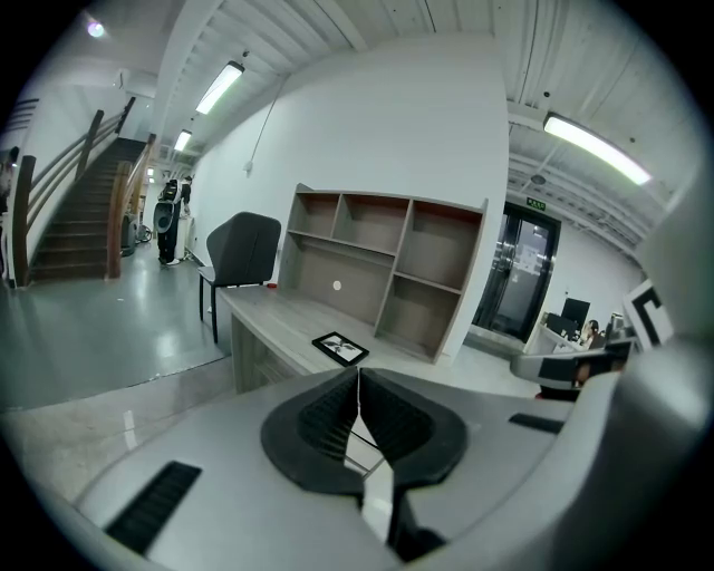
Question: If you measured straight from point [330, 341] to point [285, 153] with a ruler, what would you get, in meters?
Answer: roughly 1.359m

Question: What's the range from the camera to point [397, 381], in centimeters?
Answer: Estimated at 8.3cm.

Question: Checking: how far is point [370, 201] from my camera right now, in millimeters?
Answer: It's 687mm away.

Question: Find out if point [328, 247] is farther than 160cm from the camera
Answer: nope

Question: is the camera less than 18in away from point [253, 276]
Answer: nope

